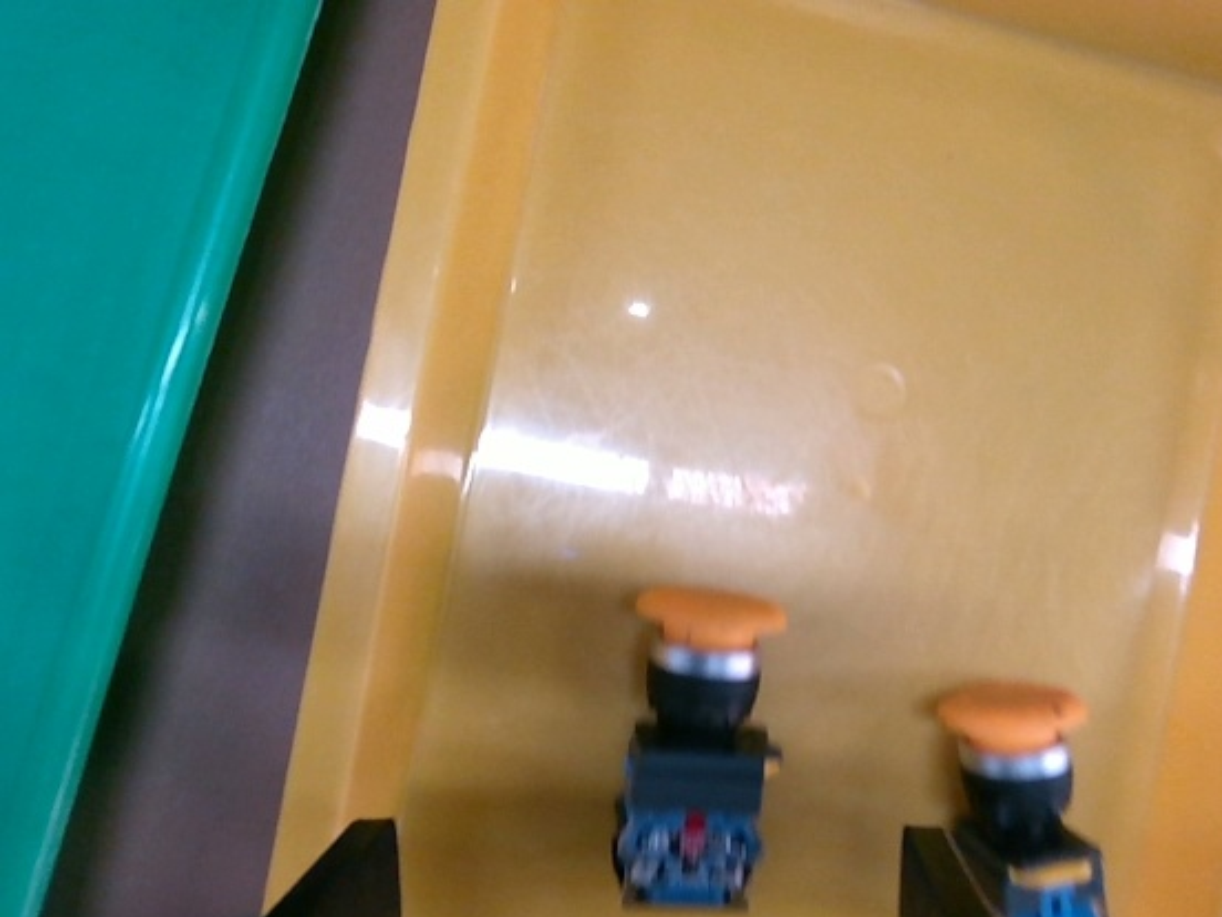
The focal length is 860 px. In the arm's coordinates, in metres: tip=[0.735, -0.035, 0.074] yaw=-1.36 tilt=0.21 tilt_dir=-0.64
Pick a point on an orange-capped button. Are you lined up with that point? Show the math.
Orange-capped button: at (700, 619)
Going straight down, the gripper lands at: (638, 782)
Gap right in the picture ~ 0.017 m
Gap up in the picture ~ 0.039 m
Picture right, in the arm's axes = (cos(yaw), sin(yaw)) = (cos(-1.36), sin(-1.36)) = (0.209, -0.978)
Picture up, in the arm's axes = (-sin(yaw), cos(yaw)) = (0.978, 0.209)
Move = gap right * picture right + gap up * picture up = 0.017 * (0.209, -0.978) + 0.039 * (0.978, 0.209) = (0.042, -0.008) m
Target = tip + move = (0.735, -0.035) + (0.042, -0.008) = (0.777, -0.043) m
Length of the move = sqrt(0.042**2 + (-0.008)**2) = 0.043 m
Lined up (within 0.02 m)? 0.043 >= 0.02, so no
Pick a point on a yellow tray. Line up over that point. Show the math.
Yellow tray: at (946, 326)
Going straight down, the gripper lands at: (638, 782)
Gap right in the picture ~ 0.092 m
Gap up in the picture ~ 0.120 m
Picture right, in the arm's axes = (cos(yaw), sin(yaw)) = (cos(-1.36), sin(-1.36)) = (0.209, -0.978)
Picture up, in the arm's axes = (-sin(yaw), cos(yaw)) = (0.978, 0.209)
Move = gap right * picture right + gap up * picture up = 0.092 * (0.209, -0.978) + 0.120 * (0.978, 0.209) = (0.137, -0.065) m
Target = tip + move = (0.735, -0.035) + (0.137, -0.065) = (0.872, -0.100) m
Length of the move = sqrt(0.137**2 + (-0.065)**2) = 0.152 m
Lined up before the move (within 0.02 m)? 0.152 >= 0.02, so no
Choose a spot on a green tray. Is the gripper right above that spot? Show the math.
Green tray: at (140, 105)
Going straight down, the gripper lands at: (638, 782)
Gap right in the picture ~ -0.123 m
Gap up in the picture ~ 0.171 m
Picture right, in the arm's axes = (cos(yaw), sin(yaw)) = (cos(-1.36), sin(-1.36)) = (0.209, -0.978)
Picture up, in the arm's axes = (-sin(yaw), cos(yaw)) = (0.978, 0.209)
Move = gap right * picture right + gap up * picture up = -0.123 * (0.209, -0.978) + 0.171 * (0.978, 0.209) = (0.142, 0.156) m
Target = tip + move = (0.735, -0.035) + (0.142, 0.156) = (0.877, 0.121) m
Length of the move = sqrt(0.142**2 + 0.156**2) = 0.211 m
Lined up (within 0.02 m)? 0.211 >= 0.02, so no
